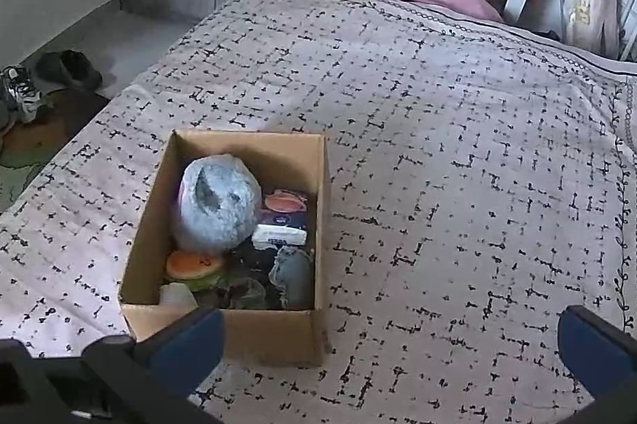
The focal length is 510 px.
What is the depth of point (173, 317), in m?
0.34
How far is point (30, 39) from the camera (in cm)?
131.1
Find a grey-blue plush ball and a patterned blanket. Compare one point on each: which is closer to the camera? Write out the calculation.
Grey-blue plush ball: at (217, 208), depth ~ 43.5 cm
Patterned blanket: at (499, 165), depth ~ 62.5 cm
Compare the depths: 43.5 < 62.5
Closer to the camera: grey-blue plush ball
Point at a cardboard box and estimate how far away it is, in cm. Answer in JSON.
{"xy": [281, 159], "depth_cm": 49.5}
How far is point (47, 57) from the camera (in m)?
1.32
